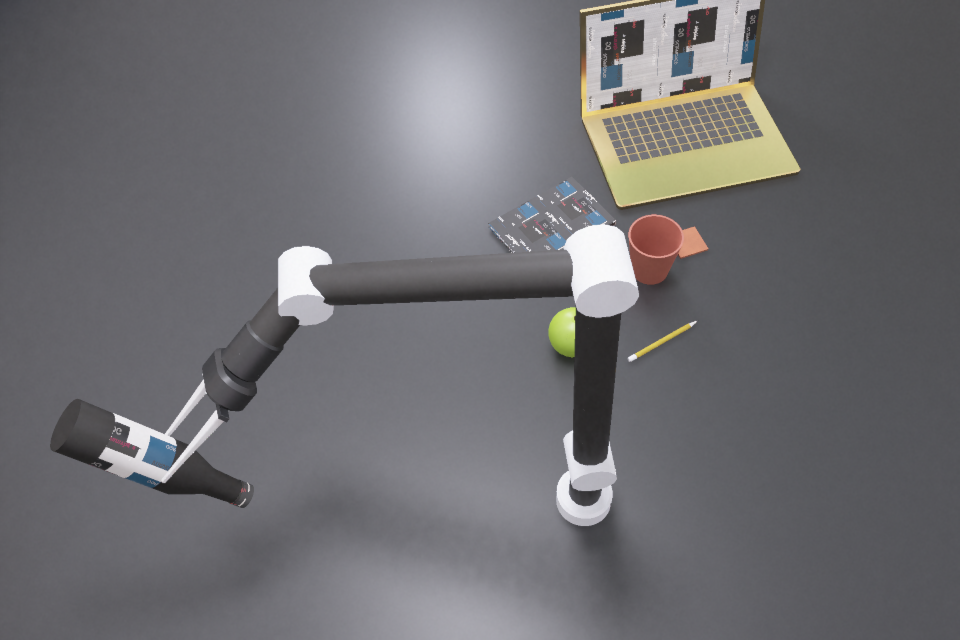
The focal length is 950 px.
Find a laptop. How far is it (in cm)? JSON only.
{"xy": [677, 99], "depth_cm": 173.0}
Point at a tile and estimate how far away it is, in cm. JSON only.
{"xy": [692, 243], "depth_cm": 155.8}
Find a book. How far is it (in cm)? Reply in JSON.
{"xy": [550, 219], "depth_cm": 158.6}
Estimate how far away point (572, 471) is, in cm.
118.4
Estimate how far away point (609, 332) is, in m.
0.917
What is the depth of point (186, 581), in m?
1.275
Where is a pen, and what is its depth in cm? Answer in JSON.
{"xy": [661, 341], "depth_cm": 145.2}
